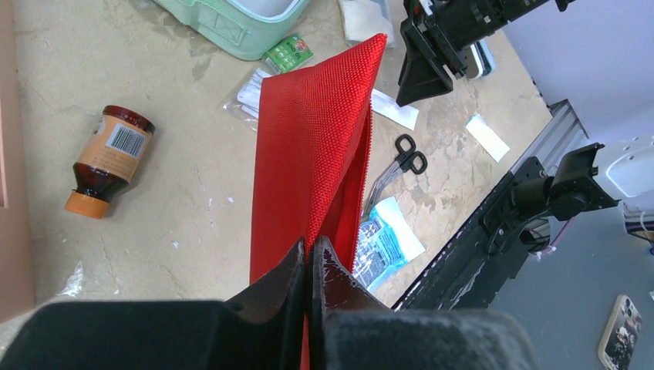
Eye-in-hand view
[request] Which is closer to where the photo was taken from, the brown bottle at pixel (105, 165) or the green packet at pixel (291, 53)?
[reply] the brown bottle
